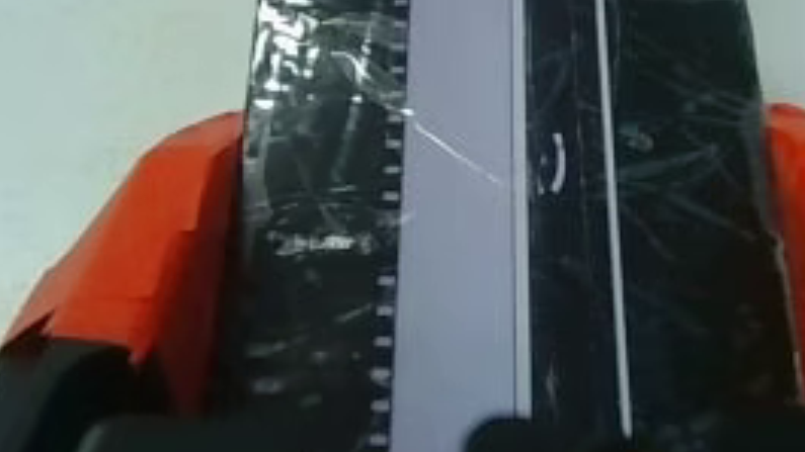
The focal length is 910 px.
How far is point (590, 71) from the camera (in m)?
0.112
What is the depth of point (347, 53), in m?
0.113
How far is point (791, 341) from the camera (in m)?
0.097
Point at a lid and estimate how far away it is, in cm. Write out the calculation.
Position in the image: (502, 31)
Opposite edges: (251, 115), (761, 135)
Apparent size = sqrt((761 - 251)**2 + (135 - 115)**2) = 510 px
Physical size ~ 6.1 cm
Distance = focal length * physical size / apparent size = 910 * 6.1 / 510 = 10.9 cm
